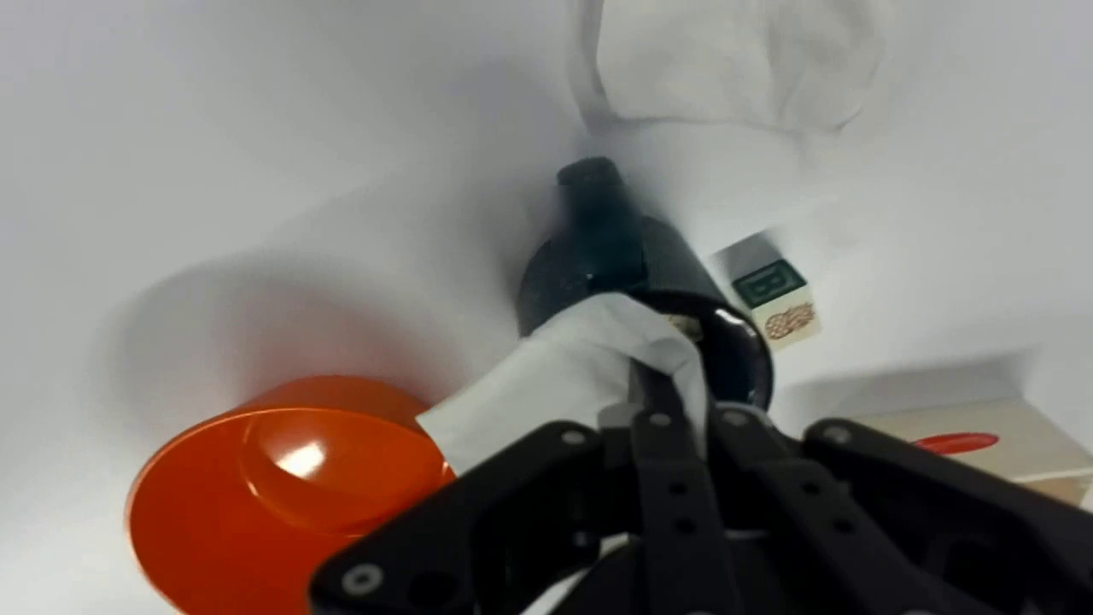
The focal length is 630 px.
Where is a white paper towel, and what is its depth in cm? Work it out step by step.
Pixel: (764, 62)
Edges: (597, 65), (877, 65)
Apparent size = 877 - 597 = 280 px
True size ≈ 12.5 cm
Distance from the camera = focal length × true size / apparent size = 630 × 12.5 / 280 = 28.1 cm
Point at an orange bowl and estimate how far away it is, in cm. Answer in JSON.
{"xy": [294, 472], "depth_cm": 37.2}
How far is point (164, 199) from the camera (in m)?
0.289
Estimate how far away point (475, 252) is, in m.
0.314
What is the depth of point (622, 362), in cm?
16.3
